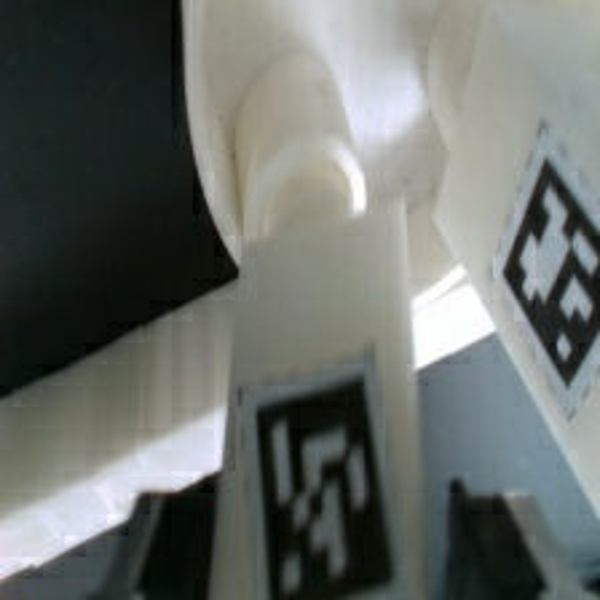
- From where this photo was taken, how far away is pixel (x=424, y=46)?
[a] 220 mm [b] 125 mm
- b
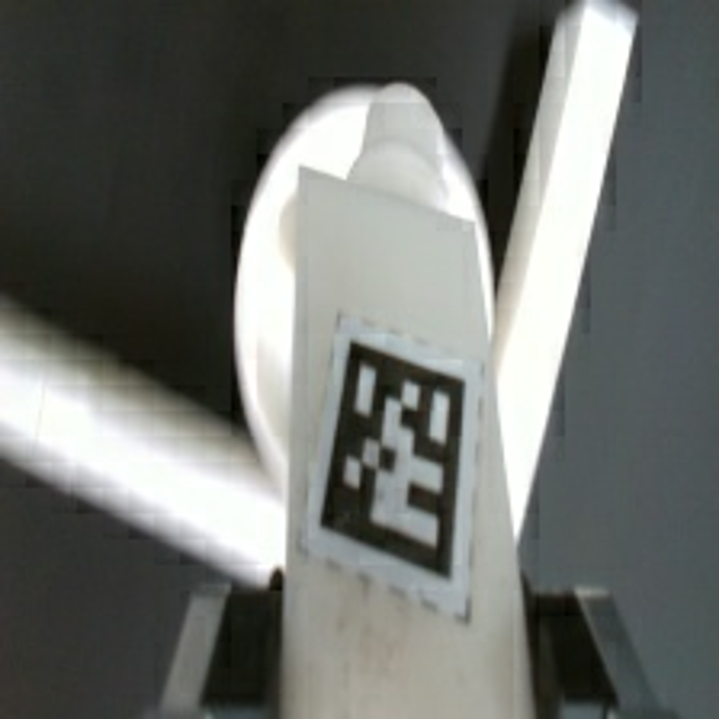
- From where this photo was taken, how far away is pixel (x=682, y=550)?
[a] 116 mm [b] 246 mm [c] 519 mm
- b
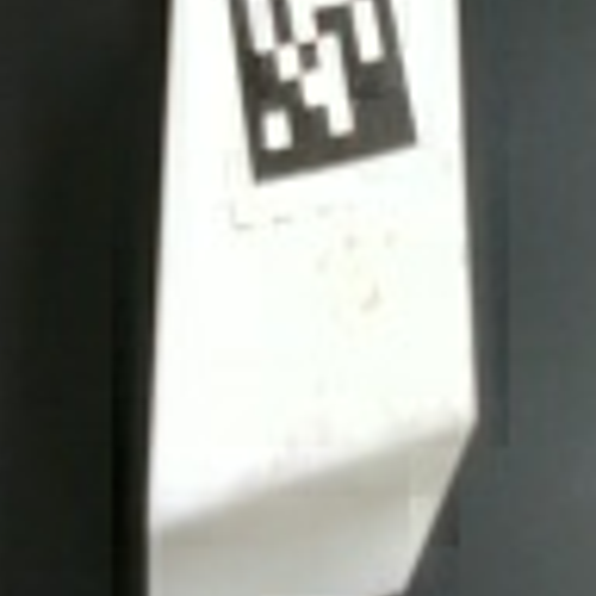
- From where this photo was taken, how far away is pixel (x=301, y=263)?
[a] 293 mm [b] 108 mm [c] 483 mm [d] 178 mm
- b
